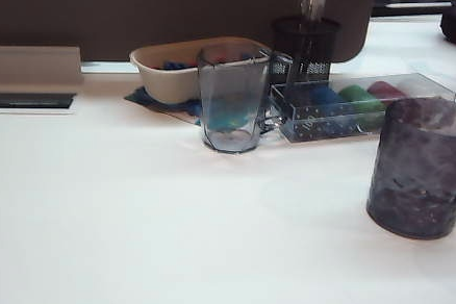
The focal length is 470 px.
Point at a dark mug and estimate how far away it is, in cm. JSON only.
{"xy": [434, 138], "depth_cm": 35.3}
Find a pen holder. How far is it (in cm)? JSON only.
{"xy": [302, 40], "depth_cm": 60.9}
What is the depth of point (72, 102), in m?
0.640
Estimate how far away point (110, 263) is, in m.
0.365
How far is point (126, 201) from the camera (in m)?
0.437
